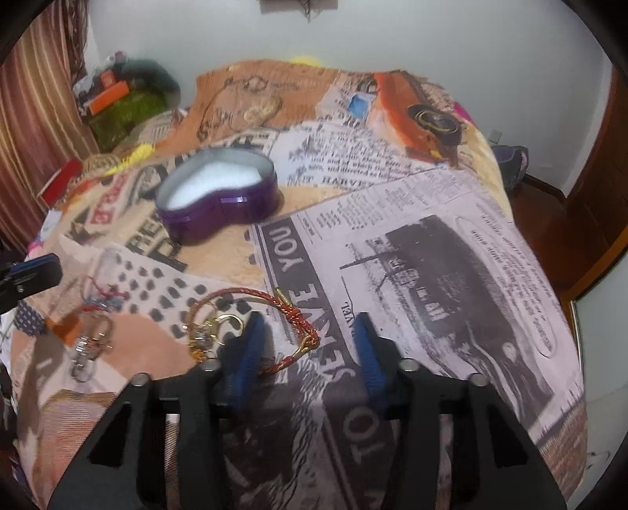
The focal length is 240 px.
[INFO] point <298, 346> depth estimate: 119 millimeters
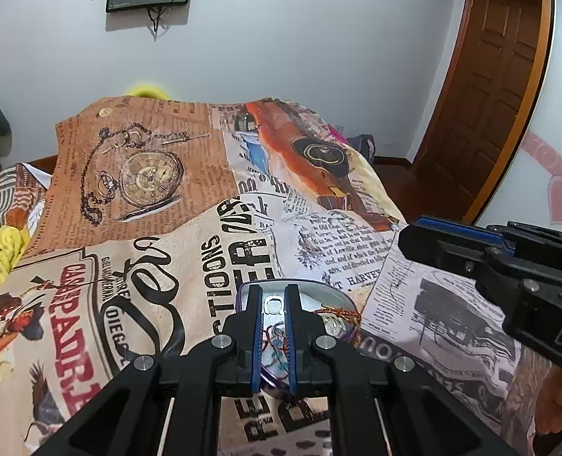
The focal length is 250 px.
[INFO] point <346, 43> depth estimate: 1169 millimeters
